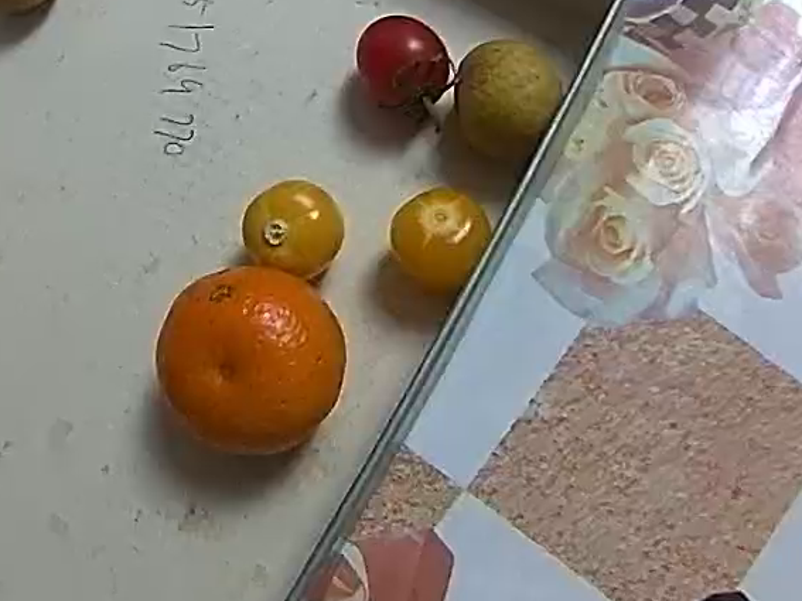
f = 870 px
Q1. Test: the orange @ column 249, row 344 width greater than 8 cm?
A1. no

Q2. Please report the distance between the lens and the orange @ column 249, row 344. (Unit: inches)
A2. It's about 6.6 in away.

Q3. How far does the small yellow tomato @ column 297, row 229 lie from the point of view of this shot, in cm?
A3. The small yellow tomato @ column 297, row 229 sits about 18.5 cm away.

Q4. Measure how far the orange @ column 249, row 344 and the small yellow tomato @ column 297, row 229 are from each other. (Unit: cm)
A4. It comes to 3.1 cm.

